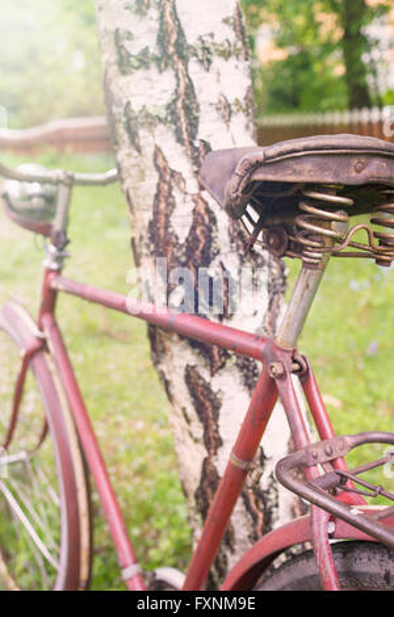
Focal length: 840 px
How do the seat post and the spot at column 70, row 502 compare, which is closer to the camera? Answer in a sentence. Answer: Comparing how far the seat post and the spot at column 70, row 502 are from the camera, the nearer is the seat post.
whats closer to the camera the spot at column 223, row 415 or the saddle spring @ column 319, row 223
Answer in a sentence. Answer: Of the spot at column 223, row 415 and the saddle spring @ column 319, row 223, the shallower in depth is the saddle spring @ column 319, row 223.
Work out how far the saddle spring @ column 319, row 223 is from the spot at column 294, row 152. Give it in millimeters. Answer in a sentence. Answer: The spot at column 294, row 152 lies at a distance from the saddle spring @ column 319, row 223 of about 93 mm.
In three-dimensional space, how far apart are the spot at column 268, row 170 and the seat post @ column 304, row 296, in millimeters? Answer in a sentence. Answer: The distance of the spot at column 268, row 170 from the seat post @ column 304, row 296 is about 174 mm.
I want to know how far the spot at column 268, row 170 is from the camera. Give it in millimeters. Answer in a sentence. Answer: The distance from the camera to the spot at column 268, row 170 is 829 mm.
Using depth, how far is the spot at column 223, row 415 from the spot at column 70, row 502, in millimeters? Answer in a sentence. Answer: In the real scene, the spot at column 223, row 415 and the spot at column 70, row 502 are separated by 334 mm, point to point.
